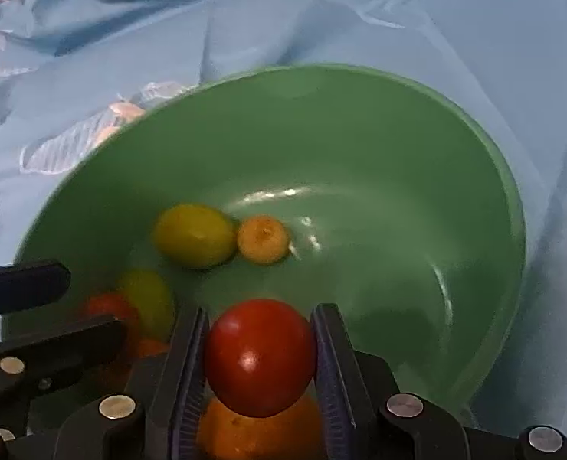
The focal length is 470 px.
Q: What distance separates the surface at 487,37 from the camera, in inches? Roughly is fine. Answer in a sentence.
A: From where the picture was taken, the surface at 487,37 is about 14 inches away.
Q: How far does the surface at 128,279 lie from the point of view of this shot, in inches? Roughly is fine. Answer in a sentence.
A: Seen from the camera, the surface at 128,279 lies at a depth of 9 inches.
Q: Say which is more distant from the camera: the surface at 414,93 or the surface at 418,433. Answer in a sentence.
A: Of the pair the surface at 414,93 and the surface at 418,433, the one farther out is the surface at 414,93.
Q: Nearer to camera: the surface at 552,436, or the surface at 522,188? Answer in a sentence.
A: Of the surface at 552,436 and the surface at 522,188, the one in front from the camera's view is the surface at 552,436.
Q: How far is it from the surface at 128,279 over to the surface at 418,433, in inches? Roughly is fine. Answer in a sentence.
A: The straight-line distance between the surface at 128,279 and the surface at 418,433 is 7 inches.
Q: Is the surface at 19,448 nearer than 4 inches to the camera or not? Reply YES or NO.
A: YES
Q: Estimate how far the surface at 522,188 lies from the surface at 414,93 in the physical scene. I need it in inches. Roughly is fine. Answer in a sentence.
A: The segment joining the surface at 414,93 and the surface at 522,188 has a length of 4 inches.
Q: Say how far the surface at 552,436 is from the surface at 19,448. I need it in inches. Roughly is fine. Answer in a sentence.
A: The surface at 552,436 and the surface at 19,448 are 4 inches apart.
